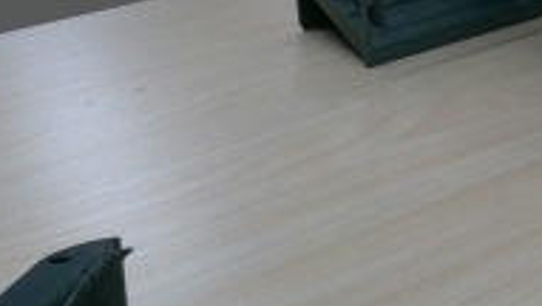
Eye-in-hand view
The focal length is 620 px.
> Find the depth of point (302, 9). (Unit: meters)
0.461 m
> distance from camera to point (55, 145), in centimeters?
36.1 cm
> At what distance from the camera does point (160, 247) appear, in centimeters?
26.6 cm
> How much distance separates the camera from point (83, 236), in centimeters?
28.1 cm
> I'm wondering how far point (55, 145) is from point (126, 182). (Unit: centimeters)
6.9 cm
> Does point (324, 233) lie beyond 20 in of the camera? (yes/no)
No
